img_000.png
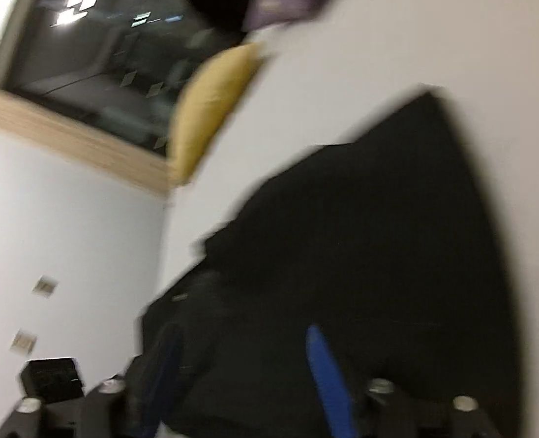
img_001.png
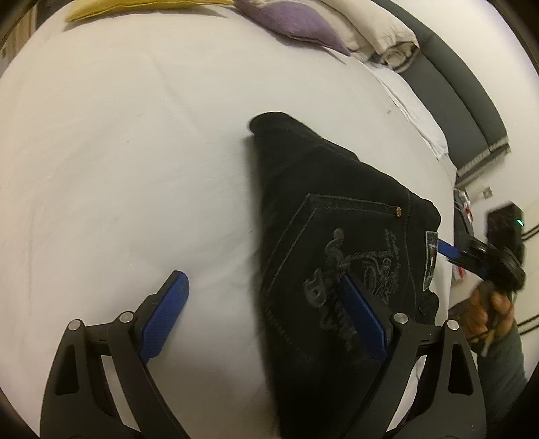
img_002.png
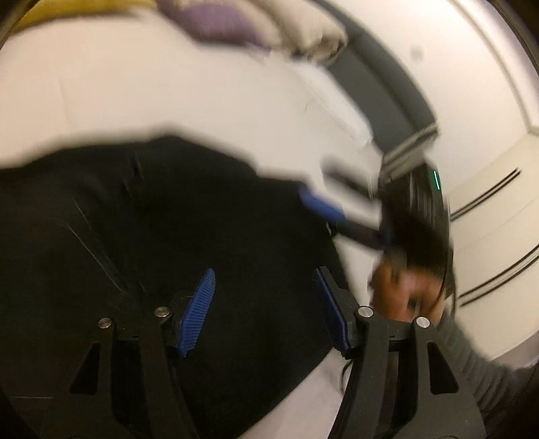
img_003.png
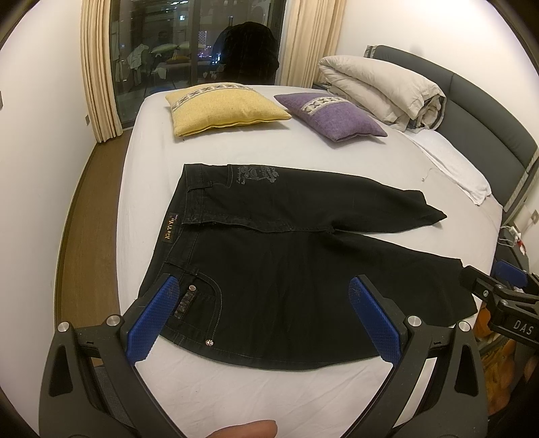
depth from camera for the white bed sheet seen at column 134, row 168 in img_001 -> The depth is 110 millimeters.
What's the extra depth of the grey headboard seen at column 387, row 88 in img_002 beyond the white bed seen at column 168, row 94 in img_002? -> 859 millimeters behind.
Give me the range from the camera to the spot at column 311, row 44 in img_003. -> Approximately 1685 millimeters.
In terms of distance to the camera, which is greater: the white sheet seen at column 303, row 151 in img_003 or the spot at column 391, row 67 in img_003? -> That would be the spot at column 391, row 67 in img_003.
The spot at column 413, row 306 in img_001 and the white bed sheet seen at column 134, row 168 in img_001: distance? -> I'd say 246 millimeters.
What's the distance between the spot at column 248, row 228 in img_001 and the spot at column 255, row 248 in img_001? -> Somewhere around 14 millimeters.
